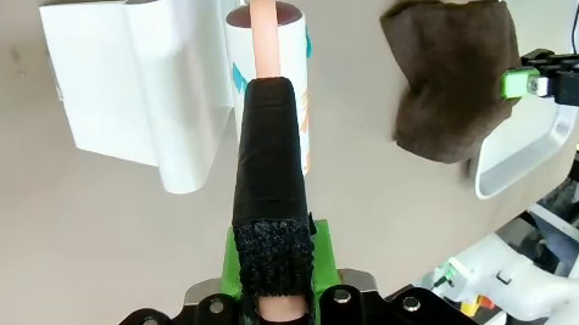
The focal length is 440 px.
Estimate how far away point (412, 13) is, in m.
0.37
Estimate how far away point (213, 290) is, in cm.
11.4
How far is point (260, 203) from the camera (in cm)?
11.4
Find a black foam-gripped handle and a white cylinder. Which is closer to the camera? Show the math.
Black foam-gripped handle: pixel (269, 177), depth ≈ 12.3 cm
White cylinder: pixel (294, 40), depth ≈ 20.6 cm
Depths: 12.3 < 20.6
Closer to the camera: black foam-gripped handle
